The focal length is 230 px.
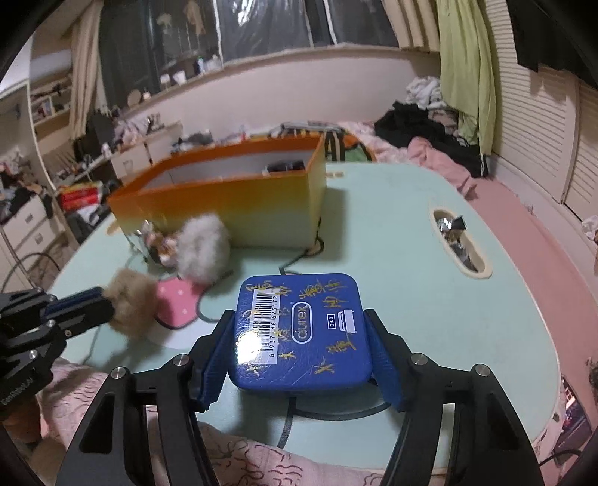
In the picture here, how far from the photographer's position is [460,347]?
0.108 m

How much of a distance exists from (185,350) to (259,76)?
152.6 centimetres

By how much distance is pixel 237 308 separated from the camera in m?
0.111

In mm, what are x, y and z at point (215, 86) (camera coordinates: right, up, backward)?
(-549, 1107, -1150)

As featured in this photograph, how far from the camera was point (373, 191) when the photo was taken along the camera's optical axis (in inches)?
10.23

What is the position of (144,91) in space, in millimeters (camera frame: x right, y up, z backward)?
(-1253, 1317, -1192)

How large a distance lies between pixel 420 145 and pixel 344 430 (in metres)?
0.867

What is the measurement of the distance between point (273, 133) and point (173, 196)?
0.859 ft

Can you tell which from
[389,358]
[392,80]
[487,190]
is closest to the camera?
[389,358]

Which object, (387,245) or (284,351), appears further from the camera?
(387,245)

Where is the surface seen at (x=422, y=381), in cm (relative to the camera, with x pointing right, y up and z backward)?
(4.1, -4.2, -6.0)

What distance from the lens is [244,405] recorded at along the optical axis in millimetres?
103

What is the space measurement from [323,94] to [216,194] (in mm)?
1354

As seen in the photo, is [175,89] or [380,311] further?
[175,89]

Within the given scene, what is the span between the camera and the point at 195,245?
0.153 meters

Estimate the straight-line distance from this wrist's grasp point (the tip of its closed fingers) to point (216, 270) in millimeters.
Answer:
75

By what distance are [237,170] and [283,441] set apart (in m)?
0.291

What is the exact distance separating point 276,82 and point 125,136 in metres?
1.135

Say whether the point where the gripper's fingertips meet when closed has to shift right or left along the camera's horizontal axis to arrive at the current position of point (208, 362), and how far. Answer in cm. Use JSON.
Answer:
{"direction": "left", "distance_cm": 3.5}

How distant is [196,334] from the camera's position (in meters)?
0.140

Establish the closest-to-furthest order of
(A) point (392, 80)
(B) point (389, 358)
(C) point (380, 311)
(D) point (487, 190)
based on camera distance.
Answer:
(B) point (389, 358)
(C) point (380, 311)
(D) point (487, 190)
(A) point (392, 80)

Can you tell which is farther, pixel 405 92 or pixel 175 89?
pixel 175 89

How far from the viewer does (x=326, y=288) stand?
117 mm

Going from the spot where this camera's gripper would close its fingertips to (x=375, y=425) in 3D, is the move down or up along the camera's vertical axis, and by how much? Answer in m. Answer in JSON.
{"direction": "down", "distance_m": 0.048}

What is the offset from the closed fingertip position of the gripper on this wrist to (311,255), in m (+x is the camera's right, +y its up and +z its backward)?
(0.009, 0.036, -0.058)

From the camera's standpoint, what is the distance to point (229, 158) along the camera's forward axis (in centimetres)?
27.3

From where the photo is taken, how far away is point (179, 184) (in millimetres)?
306
